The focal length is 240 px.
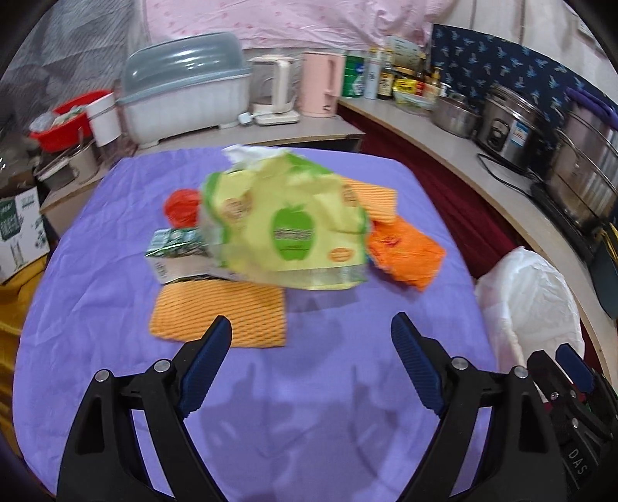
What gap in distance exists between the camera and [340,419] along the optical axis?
0.166m

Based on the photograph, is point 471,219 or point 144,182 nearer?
point 144,182

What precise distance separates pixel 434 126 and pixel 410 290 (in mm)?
711

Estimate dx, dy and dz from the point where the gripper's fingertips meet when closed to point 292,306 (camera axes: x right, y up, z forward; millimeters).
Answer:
(-17, -22, 106)

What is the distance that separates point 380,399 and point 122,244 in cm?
36.6

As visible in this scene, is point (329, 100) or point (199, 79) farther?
point (329, 100)

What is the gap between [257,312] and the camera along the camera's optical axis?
0.212m

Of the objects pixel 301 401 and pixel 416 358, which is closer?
pixel 416 358

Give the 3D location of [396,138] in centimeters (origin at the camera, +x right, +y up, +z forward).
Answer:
(26.0, 33.4, 62.0)

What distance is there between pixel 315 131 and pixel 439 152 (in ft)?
1.170

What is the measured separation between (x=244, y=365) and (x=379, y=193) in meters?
0.251

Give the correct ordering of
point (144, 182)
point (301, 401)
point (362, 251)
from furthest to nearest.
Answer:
point (144, 182), point (362, 251), point (301, 401)

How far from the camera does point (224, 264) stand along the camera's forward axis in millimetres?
185

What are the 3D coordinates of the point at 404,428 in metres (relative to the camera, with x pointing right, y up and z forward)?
(0.087, -0.162, 0.160)

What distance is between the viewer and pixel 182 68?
43.6 cm

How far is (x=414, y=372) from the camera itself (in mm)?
82

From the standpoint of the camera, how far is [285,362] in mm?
197

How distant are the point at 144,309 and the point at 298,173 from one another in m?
0.212

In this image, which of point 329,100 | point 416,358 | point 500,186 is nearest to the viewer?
point 416,358

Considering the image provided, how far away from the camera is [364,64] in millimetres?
714

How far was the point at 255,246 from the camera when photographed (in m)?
0.170

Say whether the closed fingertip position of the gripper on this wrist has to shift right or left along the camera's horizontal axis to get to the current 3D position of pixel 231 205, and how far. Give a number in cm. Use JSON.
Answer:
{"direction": "left", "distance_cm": 5.2}

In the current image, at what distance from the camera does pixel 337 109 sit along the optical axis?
80.2cm

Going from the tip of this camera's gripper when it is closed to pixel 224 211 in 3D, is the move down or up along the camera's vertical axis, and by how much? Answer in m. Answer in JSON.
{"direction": "up", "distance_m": 0.061}

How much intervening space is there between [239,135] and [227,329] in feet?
2.015

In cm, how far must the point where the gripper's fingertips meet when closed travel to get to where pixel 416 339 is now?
6.3

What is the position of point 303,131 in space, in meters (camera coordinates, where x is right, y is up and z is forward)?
(-0.017, 0.347, 0.629)
